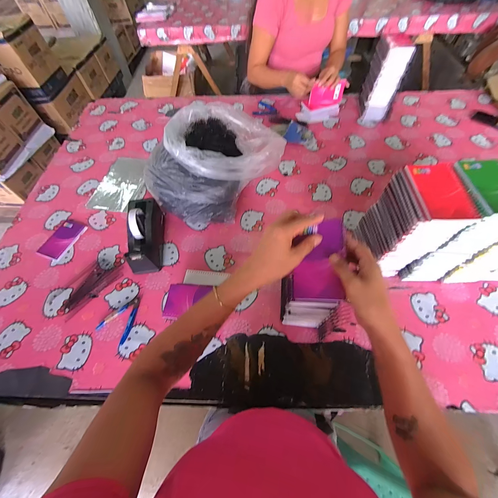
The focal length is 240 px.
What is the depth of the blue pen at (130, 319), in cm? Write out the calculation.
Edges: (136, 297), (124, 343)
True span parallel to the image plane ≈ 12.0 cm
Span in pixels = √((136 - 124)² + (343 - 297)²) = 48 px
Distance = focal length · true span / span in pixels = 240 · 12.0 / 48 = 60.0 cm
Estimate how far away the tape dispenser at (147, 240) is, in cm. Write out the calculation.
Edges: (146, 198), (144, 273)
True span parallel to the image plane ≈ 21.2 cm
Span in pixels = √((146 - 144)² + (273 - 198)²) = 75 px
Distance = focal length · true span / span in pixels = 240 · 21.2 / 75 = 67.8 cm
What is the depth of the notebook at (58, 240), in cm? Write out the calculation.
Edges: (80, 221), (46, 258)
True span parallel to the image plane ≈ 15.3 cm
Span in pixels = √((80 - 46)² + (258 - 221)²) = 50 px
Distance = focal length · true span / span in pixels = 240 · 15.3 / 50 = 73.4 cm
